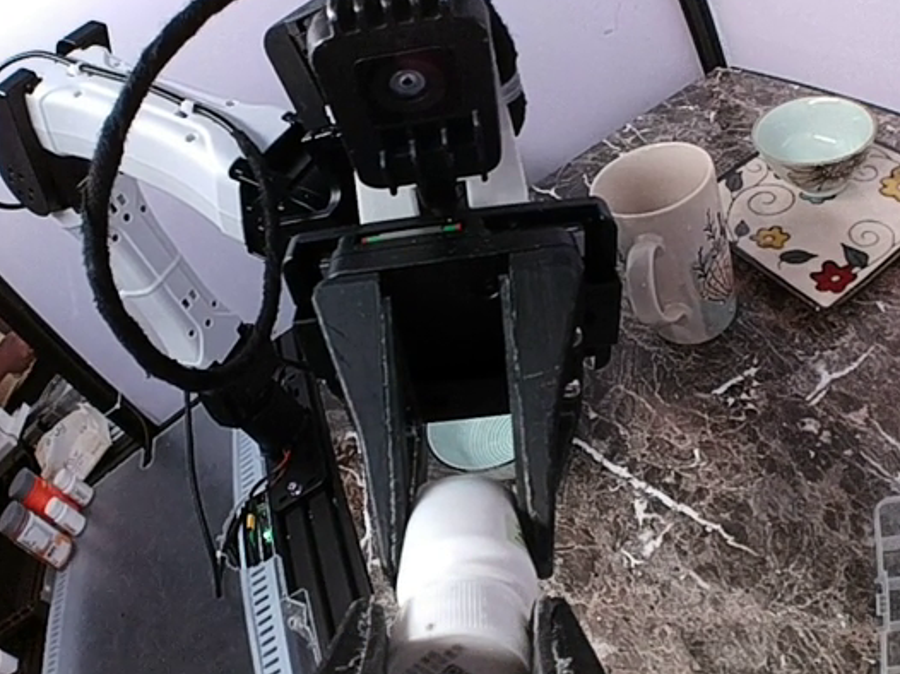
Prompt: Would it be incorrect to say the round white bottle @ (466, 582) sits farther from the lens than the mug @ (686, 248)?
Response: Yes.

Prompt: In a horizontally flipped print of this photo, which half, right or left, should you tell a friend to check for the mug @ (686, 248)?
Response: Left.

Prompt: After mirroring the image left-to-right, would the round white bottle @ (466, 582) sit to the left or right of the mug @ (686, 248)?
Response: Right.

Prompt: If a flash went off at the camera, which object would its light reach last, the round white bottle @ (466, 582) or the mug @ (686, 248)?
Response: The mug.

